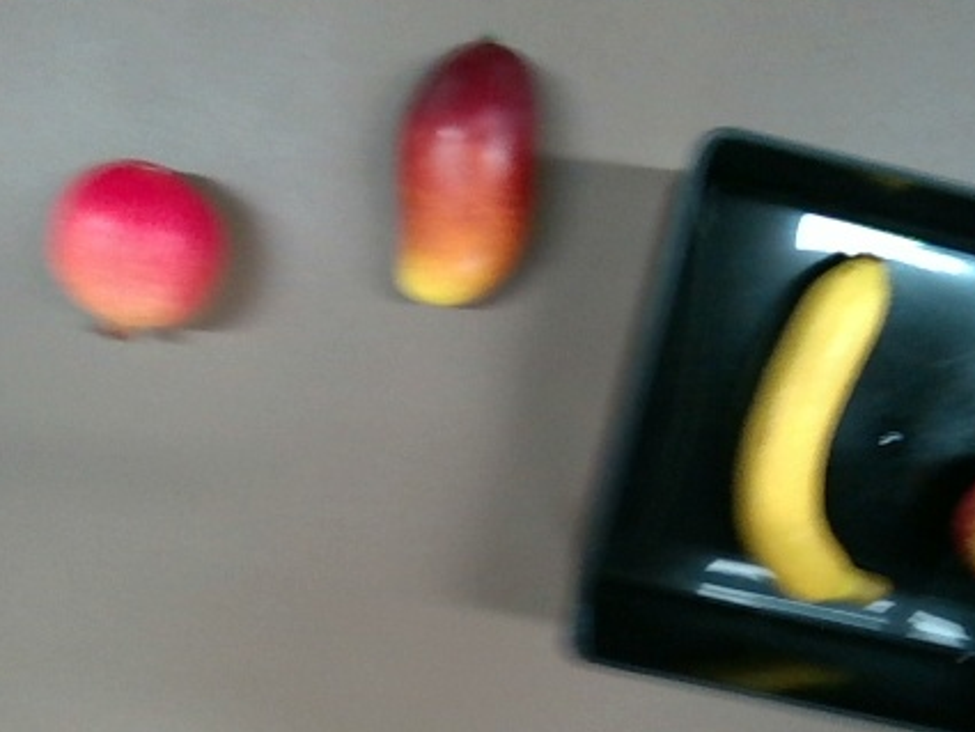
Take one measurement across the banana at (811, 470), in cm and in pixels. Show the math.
Real span ≈ 16.7 cm
Edge pixels: (810, 286), (812, 600)
Apparent span = √((812 − 810)² + (600 − 286)²) = 314 px
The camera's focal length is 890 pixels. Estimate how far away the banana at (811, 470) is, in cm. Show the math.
Depth = focal length × real span / apparent span = 890 × 16.7 / 314 = 47.3 cm
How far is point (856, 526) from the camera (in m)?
0.500
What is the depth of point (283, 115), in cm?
44.8
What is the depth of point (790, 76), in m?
0.437
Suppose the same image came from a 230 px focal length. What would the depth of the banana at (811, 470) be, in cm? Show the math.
Depth = focal length × real span / apparent span = 230 × 16.7 / 314 = 12.2 cm
